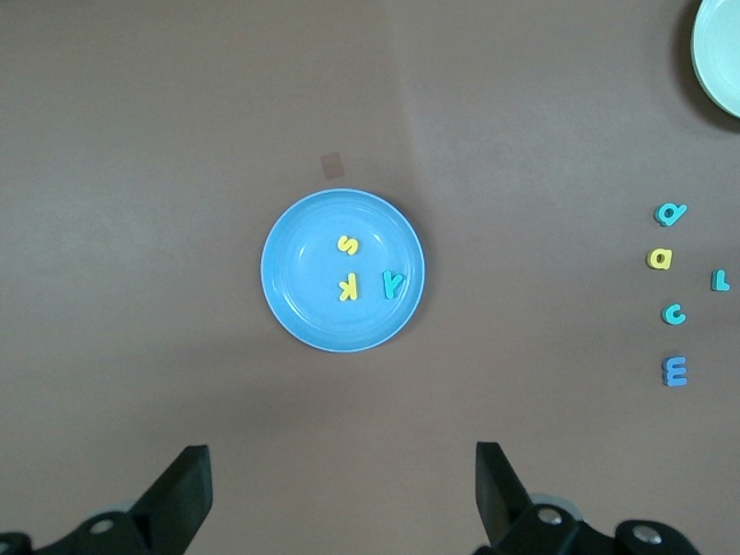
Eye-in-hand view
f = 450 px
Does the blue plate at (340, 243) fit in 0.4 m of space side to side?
yes
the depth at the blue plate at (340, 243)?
0.554 m
